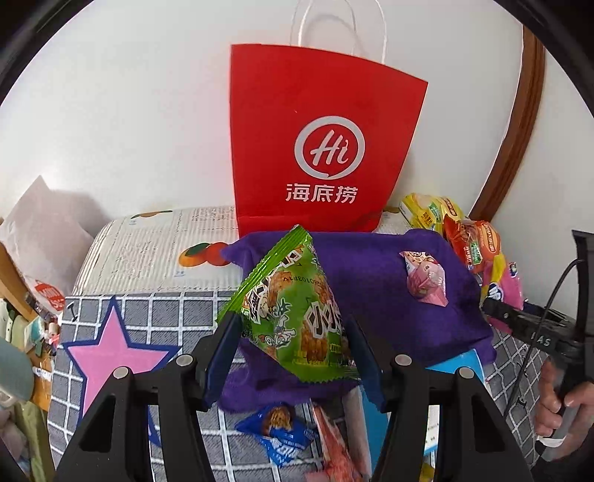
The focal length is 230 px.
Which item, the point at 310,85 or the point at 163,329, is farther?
the point at 163,329

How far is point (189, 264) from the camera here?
29.9 centimetres

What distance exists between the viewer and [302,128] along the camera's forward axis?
0.704 ft

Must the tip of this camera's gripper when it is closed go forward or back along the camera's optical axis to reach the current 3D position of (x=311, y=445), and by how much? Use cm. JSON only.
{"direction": "forward", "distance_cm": 3.3}

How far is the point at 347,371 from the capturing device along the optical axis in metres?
0.106

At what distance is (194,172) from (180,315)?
236mm

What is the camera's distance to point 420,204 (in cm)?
39.0

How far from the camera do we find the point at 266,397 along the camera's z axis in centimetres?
16.6

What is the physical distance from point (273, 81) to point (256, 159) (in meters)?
0.093

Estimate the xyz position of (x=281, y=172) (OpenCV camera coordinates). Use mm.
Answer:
(-14, -100, 257)

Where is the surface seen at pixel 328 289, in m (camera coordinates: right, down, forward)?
(0.019, 0.017, 0.118)

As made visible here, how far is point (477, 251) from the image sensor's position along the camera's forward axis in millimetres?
321

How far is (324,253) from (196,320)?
189mm

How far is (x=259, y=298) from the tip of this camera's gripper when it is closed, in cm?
3.2

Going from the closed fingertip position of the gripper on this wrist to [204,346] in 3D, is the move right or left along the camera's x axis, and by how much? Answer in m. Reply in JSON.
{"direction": "left", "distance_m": 0.035}

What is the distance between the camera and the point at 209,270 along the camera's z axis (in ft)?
0.975

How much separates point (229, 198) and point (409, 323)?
1.161 ft

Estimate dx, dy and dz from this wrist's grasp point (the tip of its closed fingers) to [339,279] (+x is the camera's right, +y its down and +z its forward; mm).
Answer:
(62, -6, 170)

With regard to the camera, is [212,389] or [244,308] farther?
[244,308]

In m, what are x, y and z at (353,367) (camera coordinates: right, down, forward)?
(0.032, 0.059, 0.108)

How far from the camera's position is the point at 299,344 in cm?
10.0

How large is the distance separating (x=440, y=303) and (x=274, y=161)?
0.280 m

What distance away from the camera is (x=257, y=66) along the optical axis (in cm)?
15.6

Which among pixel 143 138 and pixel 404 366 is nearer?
pixel 404 366

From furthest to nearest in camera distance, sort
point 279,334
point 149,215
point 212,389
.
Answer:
point 149,215, point 279,334, point 212,389

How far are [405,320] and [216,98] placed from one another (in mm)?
407

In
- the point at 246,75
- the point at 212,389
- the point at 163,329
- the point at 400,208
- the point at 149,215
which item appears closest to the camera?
the point at 212,389
